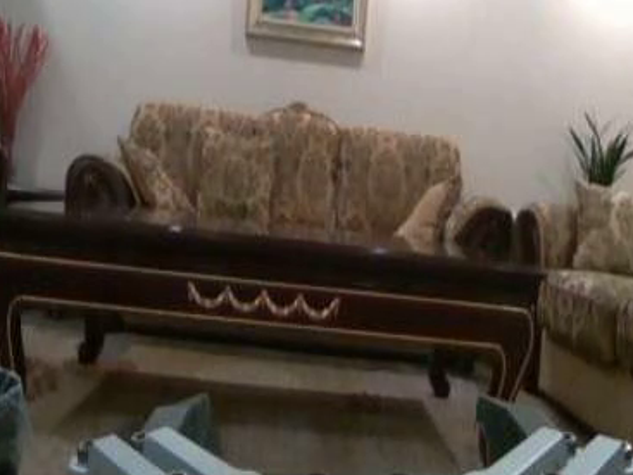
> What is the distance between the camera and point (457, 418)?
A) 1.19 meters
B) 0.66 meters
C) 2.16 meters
C
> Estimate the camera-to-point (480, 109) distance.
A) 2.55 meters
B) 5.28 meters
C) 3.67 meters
C
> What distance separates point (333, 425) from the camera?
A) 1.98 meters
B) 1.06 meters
A
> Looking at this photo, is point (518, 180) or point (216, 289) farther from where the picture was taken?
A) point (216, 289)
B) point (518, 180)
B
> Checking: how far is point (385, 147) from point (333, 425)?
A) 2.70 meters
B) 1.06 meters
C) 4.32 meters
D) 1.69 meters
D
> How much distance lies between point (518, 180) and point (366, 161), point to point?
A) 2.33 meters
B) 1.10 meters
B
